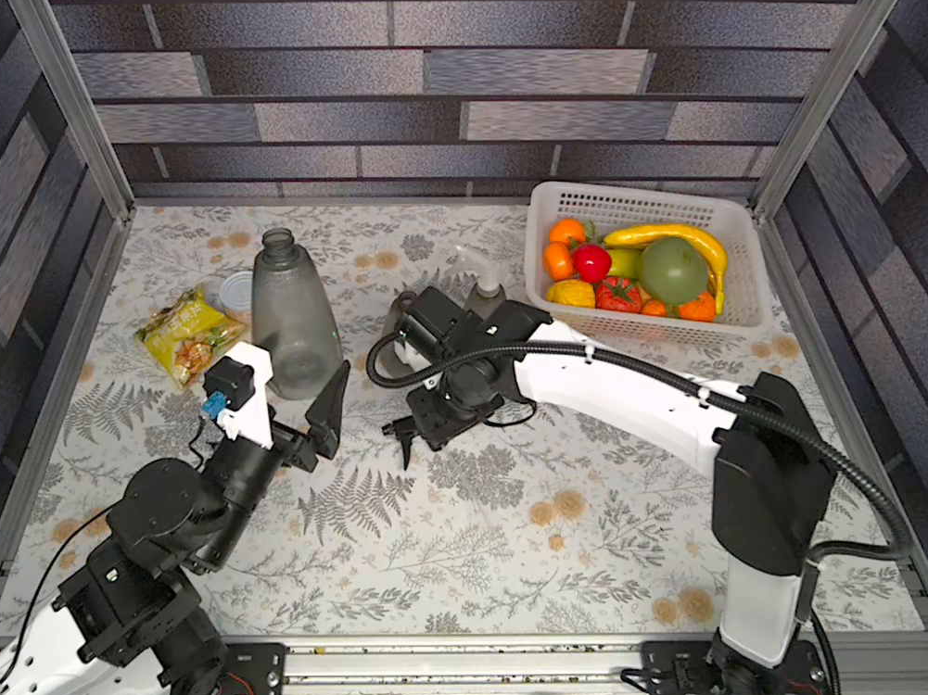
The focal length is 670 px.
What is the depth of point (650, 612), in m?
0.81
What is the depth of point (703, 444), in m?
0.49
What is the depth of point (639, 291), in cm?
103.7
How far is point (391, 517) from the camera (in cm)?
87.7
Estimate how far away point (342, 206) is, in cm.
123.5
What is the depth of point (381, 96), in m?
1.11
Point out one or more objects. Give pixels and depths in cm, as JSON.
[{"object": "yellow snack packet", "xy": [184, 335], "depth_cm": 100.5}]
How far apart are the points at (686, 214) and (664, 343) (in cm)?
22.9
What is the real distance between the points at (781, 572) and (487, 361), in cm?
27.4
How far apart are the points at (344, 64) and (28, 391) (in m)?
0.68
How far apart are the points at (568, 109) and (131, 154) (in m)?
0.77
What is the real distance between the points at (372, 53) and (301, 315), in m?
0.43
